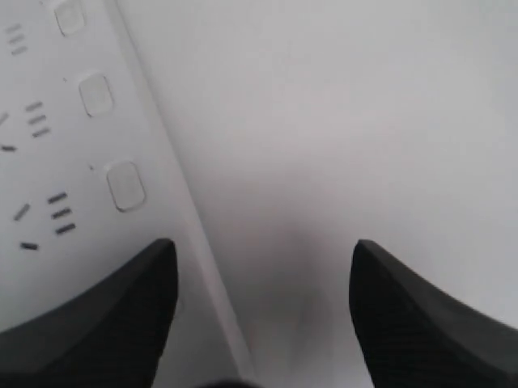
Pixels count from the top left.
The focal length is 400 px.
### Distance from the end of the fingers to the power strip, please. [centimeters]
7.5 cm

